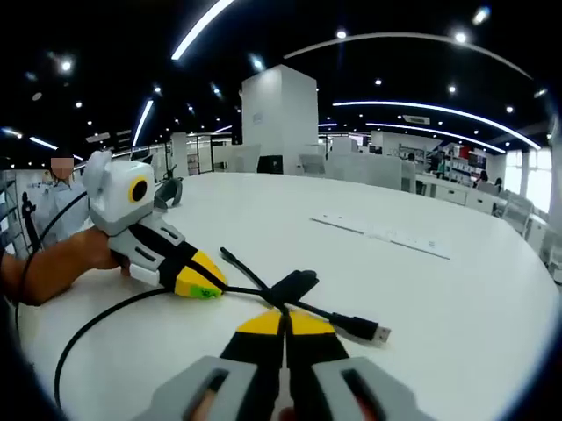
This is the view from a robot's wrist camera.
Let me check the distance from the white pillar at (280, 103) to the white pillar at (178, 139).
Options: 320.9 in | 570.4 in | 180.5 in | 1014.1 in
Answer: 180.5 in
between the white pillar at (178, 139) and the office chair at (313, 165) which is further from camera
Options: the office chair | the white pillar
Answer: the white pillar
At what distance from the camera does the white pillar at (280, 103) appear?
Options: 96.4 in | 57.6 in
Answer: 96.4 in
